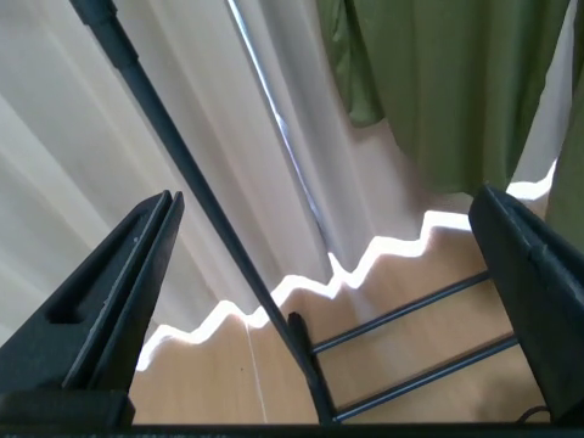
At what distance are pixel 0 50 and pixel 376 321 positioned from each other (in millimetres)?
830

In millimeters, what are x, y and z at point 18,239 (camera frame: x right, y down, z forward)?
(-496, 36, 720)

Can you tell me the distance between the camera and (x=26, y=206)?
0.68 metres

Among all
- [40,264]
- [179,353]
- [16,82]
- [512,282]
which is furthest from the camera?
[179,353]

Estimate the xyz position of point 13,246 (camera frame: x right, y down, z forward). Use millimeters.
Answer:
(-509, 50, 726)

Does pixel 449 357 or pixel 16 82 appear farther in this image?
pixel 449 357

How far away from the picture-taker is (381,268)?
39.20 inches

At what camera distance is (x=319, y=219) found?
32.63 inches

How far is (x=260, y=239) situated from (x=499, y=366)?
53.5 centimetres

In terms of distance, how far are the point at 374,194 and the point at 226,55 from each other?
1.359ft

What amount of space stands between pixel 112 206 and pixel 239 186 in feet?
0.75

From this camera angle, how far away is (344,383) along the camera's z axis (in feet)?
2.72

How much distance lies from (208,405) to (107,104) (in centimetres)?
66.8

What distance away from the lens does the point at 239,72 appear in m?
0.61

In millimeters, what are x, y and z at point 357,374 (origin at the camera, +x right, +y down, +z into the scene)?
(138, 328, 834)

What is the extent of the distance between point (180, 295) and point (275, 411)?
0.32 m

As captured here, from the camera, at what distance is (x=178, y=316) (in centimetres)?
94.3

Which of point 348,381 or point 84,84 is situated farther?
point 348,381

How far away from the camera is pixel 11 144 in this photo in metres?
0.60

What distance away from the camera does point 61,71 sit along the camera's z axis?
554 mm

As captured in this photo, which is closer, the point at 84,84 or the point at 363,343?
the point at 84,84

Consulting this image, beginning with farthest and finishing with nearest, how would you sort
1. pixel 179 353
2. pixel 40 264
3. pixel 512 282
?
1. pixel 179 353
2. pixel 40 264
3. pixel 512 282

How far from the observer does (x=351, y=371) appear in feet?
2.77
